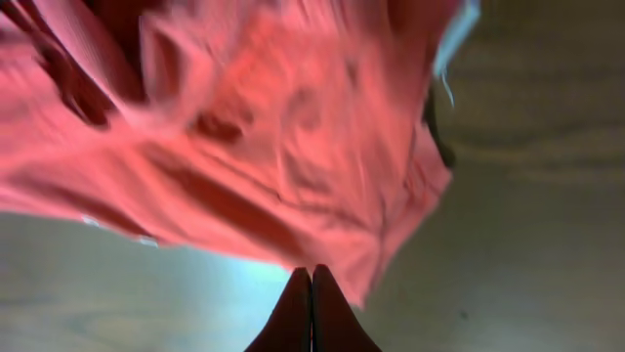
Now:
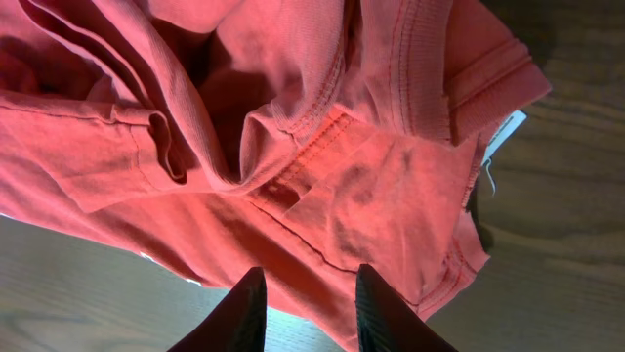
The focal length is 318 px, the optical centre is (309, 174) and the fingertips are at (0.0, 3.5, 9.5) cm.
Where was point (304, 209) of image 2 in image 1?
[251, 147]
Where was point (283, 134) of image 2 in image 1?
[196, 46]
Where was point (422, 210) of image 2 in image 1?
[376, 130]
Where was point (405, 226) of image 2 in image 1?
[361, 151]
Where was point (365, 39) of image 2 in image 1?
out of view
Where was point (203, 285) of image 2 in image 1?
[160, 244]
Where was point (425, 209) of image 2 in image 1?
[379, 129]
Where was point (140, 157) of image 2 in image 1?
[39, 101]
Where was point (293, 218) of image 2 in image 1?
[241, 158]
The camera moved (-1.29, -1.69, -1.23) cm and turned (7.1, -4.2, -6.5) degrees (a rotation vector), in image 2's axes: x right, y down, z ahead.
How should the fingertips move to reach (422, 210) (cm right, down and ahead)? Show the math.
Match in image 1: (376, 130)
Lens distortion: small
Without the rotation = (376, 130) rotated by (-7.1, 4.2, 6.5) degrees = (403, 178)
Disparity in y = 178 - 210 = -32 px
Pixels from centre = 178 - 174 = 4 px
Depth = (focal length · move down - pixels from centre · move ahead) / disparity = (318 · (-1.69) - 4 · (-1.23)) / (-32) = (-537.42 - (-4.92)) / (-32) = -532.5 / (-32) = 16.6 cm
Right of the camera = (x - centre x) · depth / focal length = (422 - 309) · 16.6 / 318 = 5.9 cm
Down from the camera = (y - centre y) · depth / focal length = (210 - 174) · 16.6 / 318 = 1.9 cm
Offset = (right, down, depth) - fingertips = (5.9, 1.9, 16.6) - (0.0, 3.5, 9.5) = (5.9, -1.6, 7.1) cm
Between the fingers? no
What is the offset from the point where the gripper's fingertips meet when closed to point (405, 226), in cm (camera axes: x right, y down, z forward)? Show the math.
Match in image 1: (361, 151)
Lens distortion: small
Without the rotation = (361, 151) rotated by (-7.1, 4.2, 6.5) degrees = (385, 198)
Disparity in y = 198 - 226 = -28 px
Pixels from centre = 198 - 174 = 24 px
Depth = (focal length · move down - pixels from centre · move ahead) / disparity = (318 · (-1.69) - 24 · (-1.23)) / (-28) = (-537.42 - (-29.52)) / (-28) = -507.9 / (-28) = 18.1 cm
Right of the camera = (x - centre x) · depth / focal length = (405 - 309) · 18.1 / 318 = 5.5 cm
Down from the camera = (y - centre y) · depth / focal length = (226 - 174) · 18.1 / 318 = 3.0 cm
Offset = (right, down, depth) - fingertips = (5.5, 3.0, 18.1) - (0.0, 3.5, 9.5) = (5.5, -0.5, 8.6) cm
Between the fingers? no
